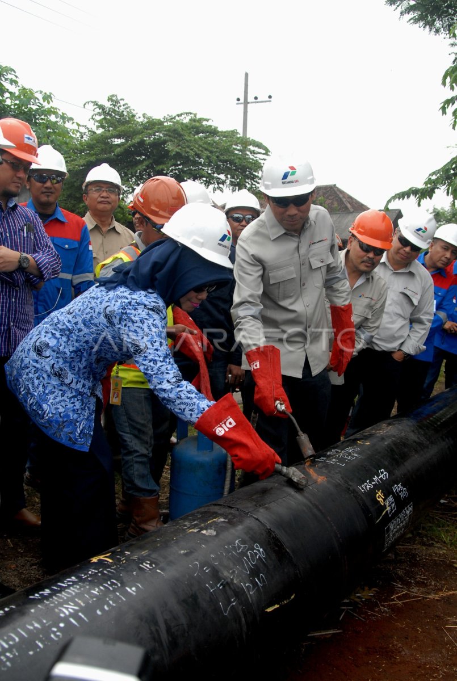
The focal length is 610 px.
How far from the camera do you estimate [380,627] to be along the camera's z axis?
284cm

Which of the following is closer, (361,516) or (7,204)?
(361,516)

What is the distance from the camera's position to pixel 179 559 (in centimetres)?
187

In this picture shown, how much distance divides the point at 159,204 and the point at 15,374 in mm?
1321

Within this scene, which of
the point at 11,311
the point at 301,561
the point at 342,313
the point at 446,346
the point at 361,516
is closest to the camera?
the point at 301,561

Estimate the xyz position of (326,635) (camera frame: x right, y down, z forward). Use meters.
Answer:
(0.45, 1.34, 2.76)

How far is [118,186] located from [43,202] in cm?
90

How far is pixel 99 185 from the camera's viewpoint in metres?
4.72

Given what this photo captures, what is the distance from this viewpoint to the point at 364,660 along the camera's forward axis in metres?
2.57

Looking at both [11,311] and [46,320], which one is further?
[11,311]

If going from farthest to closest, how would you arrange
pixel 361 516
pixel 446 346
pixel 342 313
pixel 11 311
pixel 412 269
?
pixel 446 346 → pixel 412 269 → pixel 342 313 → pixel 11 311 → pixel 361 516

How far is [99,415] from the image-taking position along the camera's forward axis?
9.77 ft

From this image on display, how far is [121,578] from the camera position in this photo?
1.74 m

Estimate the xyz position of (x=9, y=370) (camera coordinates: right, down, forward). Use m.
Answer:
(-1.02, 0.14, 2.82)

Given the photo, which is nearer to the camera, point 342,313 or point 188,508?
point 188,508

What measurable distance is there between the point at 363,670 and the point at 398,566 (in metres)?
1.14

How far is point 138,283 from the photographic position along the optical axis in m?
2.50

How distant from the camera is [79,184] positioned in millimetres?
17297

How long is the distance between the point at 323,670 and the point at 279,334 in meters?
1.78

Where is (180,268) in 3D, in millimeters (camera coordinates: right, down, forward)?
(-204, -304, 2561)

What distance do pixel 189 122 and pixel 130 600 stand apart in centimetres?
1927

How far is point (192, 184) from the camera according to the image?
4270 mm

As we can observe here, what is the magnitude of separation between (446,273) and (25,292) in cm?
451
